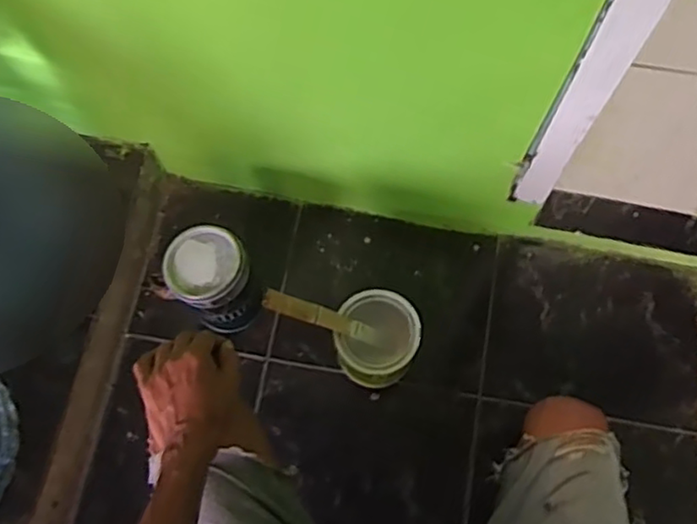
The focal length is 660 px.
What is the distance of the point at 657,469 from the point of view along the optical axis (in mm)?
875

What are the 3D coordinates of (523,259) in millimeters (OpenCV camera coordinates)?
(259, -3, 981)

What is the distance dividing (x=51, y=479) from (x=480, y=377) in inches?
22.77

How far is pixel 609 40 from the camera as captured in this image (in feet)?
1.913

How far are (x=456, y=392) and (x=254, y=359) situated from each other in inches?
11.37

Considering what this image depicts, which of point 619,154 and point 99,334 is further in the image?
point 619,154

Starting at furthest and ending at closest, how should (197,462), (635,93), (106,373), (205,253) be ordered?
(635,93) > (106,373) > (205,253) > (197,462)

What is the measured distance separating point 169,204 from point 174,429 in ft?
1.580

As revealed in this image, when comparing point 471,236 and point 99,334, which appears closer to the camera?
point 99,334

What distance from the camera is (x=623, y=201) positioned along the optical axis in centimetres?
97.5

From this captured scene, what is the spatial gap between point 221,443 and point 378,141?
42.9 cm

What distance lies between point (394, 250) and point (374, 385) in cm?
20.3

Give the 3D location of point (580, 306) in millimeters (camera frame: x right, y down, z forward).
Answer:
(334, 64, 952)

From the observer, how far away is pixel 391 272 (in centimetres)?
97.5

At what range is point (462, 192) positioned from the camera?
88.9 centimetres

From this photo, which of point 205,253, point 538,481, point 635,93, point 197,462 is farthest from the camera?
point 635,93

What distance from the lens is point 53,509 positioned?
844 mm

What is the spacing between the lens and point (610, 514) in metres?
0.686

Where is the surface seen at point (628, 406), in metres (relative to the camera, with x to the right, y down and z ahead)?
(0.383, 0.198, 0.904)

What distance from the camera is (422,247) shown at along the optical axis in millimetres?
992

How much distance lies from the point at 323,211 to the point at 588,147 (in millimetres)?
420

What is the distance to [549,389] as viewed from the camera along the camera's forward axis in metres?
0.913

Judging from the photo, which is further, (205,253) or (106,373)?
(106,373)
